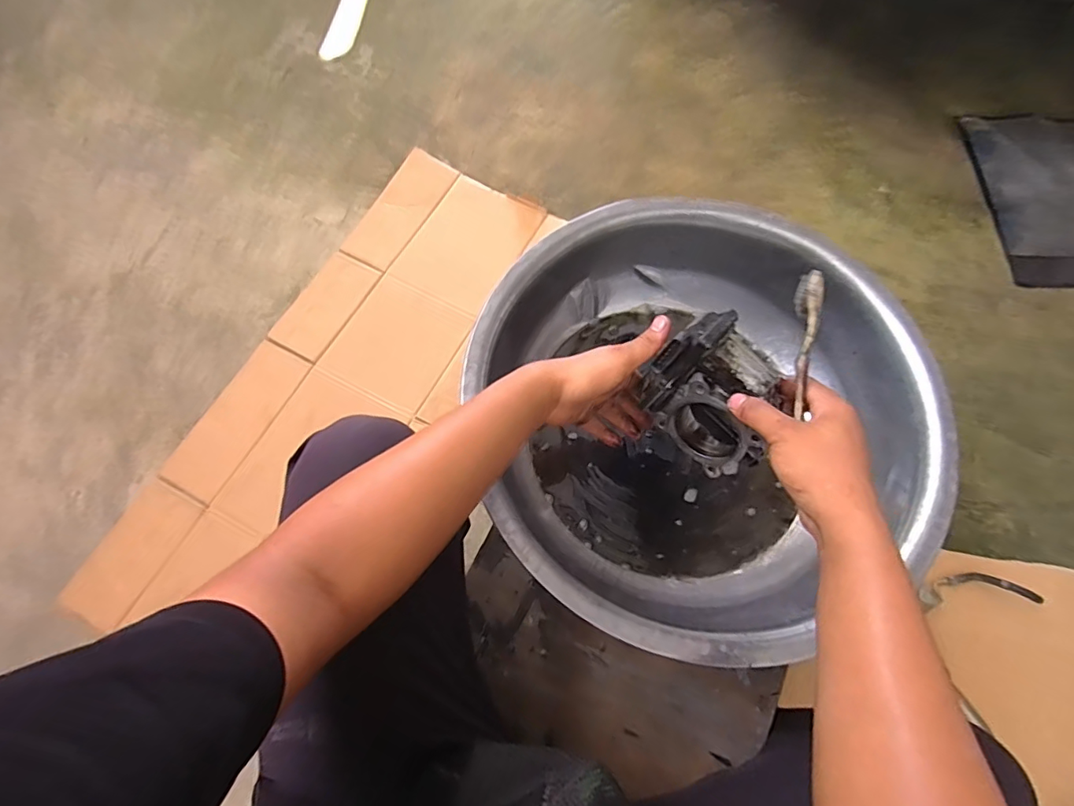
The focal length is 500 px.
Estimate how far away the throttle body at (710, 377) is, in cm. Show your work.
Edge pixels: (670, 341), (762, 459)
True size ≈ 14.2 cm
Apparent size = √((762 - 670)² + (459 - 341)²) = 150 px
Depth = focal length × true size / apparent size = 500 × 14.2 / 150 = 47.3 cm
